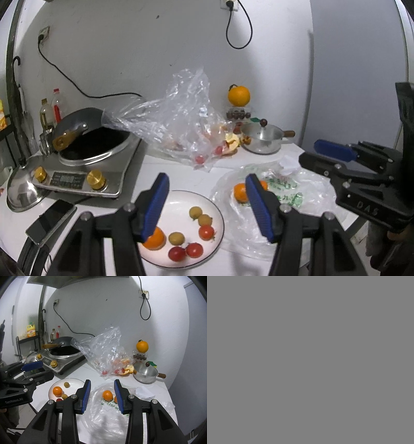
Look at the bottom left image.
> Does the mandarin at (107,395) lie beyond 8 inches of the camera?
Yes.
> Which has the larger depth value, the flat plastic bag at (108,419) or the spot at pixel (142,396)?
My answer is the spot at pixel (142,396).
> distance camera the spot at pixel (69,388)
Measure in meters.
I'd estimate 0.335 meters.
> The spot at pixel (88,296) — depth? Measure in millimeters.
590 millimeters, roughly.
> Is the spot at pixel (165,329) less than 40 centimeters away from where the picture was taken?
No.
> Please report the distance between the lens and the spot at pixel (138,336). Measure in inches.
The camera is 23.9 inches from the spot at pixel (138,336).
